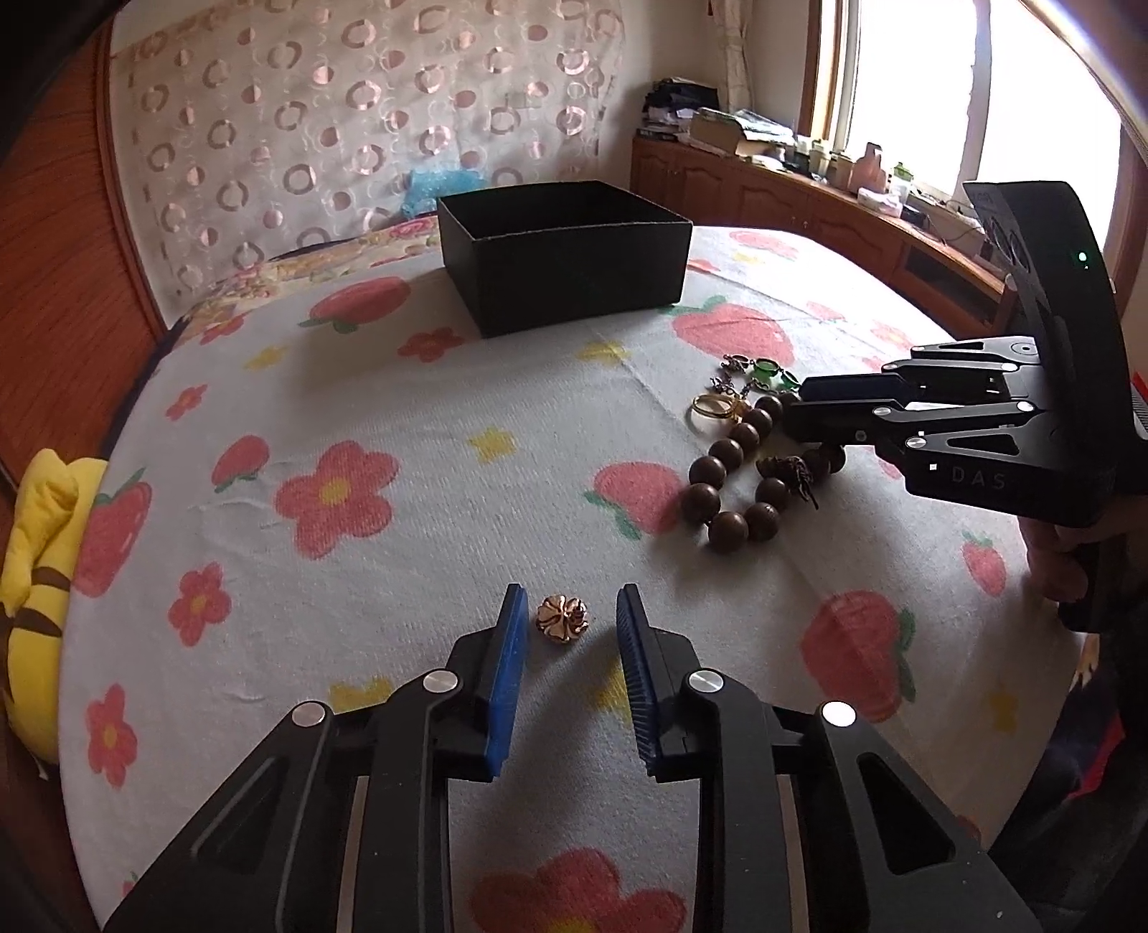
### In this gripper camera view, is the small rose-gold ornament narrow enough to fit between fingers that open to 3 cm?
Yep.

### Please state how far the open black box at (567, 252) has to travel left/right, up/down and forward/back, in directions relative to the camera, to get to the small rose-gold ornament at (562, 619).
Left 0.0 cm; down 15.8 cm; back 7.8 cm.

